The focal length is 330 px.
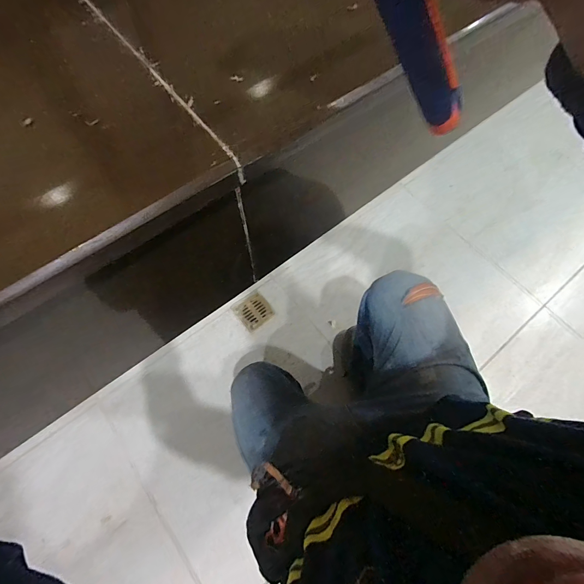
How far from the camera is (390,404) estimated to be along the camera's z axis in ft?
1.73

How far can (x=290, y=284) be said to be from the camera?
1065 mm

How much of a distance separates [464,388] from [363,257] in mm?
638

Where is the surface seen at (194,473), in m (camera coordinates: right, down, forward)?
(-0.256, 0.476, 0.862)

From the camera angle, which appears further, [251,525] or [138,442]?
[138,442]

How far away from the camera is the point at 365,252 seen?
42.79 inches

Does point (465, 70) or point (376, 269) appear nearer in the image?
point (465, 70)

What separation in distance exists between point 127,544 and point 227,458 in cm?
27.8

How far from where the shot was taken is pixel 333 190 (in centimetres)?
61.9

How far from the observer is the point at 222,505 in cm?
83.6

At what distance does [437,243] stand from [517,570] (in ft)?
3.43

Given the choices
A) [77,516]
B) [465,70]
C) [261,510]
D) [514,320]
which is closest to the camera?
[261,510]

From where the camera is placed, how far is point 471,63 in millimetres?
509

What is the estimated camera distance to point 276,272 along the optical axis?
3.529 ft

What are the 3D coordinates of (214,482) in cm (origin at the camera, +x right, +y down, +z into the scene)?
(-20.3, 49.7, 85.9)

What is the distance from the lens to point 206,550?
78.9 cm

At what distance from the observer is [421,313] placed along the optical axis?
49.4 cm

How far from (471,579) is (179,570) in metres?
0.79

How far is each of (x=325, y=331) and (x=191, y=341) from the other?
401 mm

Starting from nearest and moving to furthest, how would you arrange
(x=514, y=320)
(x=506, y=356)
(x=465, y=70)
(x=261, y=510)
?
(x=261, y=510) → (x=465, y=70) → (x=506, y=356) → (x=514, y=320)

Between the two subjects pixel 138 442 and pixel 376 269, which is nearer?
pixel 138 442

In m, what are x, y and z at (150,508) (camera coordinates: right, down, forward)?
(-0.350, 0.536, 0.812)

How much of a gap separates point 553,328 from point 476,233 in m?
0.40
